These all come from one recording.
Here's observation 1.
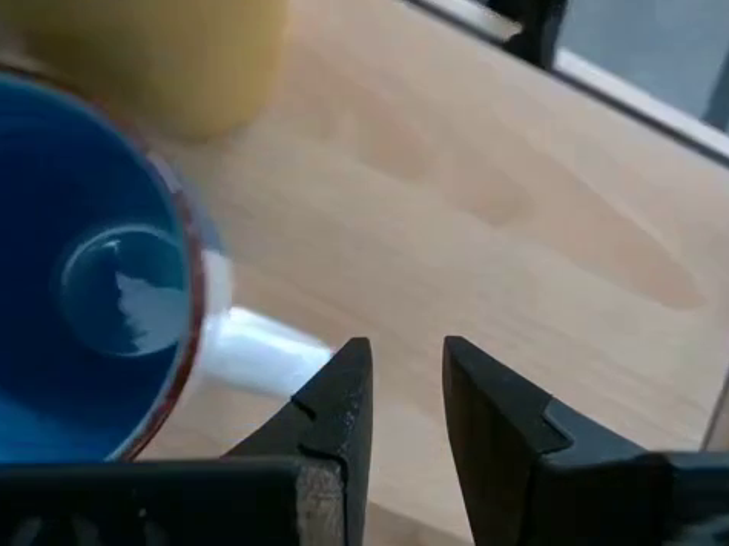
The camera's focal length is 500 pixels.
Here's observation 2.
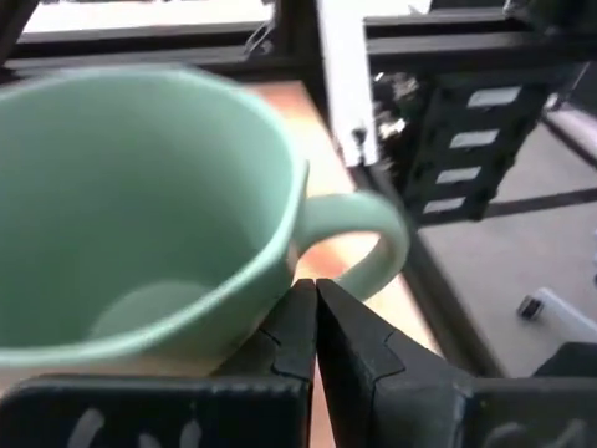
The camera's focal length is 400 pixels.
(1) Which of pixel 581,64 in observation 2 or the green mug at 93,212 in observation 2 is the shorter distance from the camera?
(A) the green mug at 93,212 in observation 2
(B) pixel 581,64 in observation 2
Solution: (A) the green mug at 93,212 in observation 2
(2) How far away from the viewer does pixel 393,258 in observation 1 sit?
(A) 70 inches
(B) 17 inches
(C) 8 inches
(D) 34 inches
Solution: (C) 8 inches
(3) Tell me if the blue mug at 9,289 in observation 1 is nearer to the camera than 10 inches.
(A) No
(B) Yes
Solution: (B) Yes
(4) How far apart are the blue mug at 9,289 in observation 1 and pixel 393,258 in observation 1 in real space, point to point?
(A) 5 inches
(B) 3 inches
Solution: (A) 5 inches
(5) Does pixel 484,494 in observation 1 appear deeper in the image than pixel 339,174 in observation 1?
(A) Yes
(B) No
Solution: (B) No
